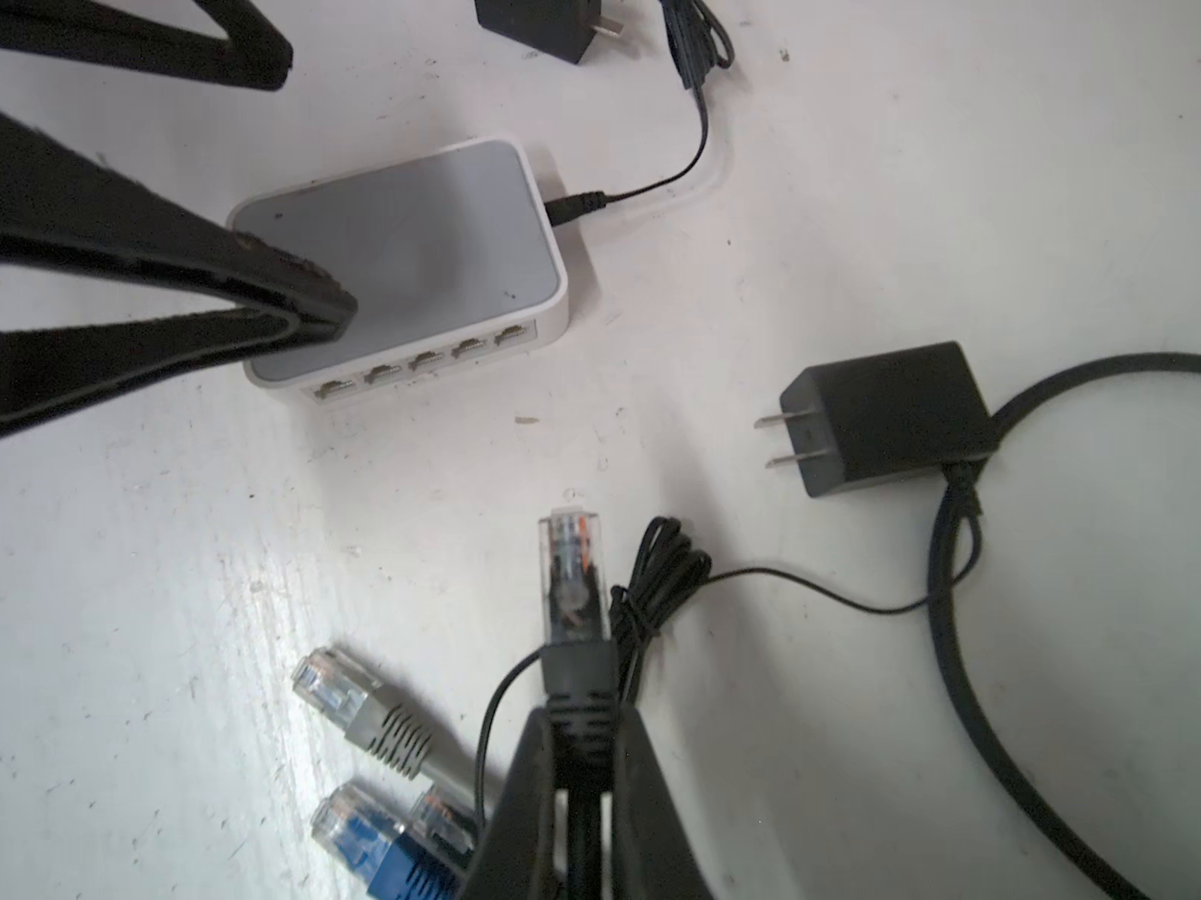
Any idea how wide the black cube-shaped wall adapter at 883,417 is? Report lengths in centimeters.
Just about 3.5 centimeters.
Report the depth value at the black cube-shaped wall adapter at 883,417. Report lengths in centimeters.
Maybe 14.9 centimeters.
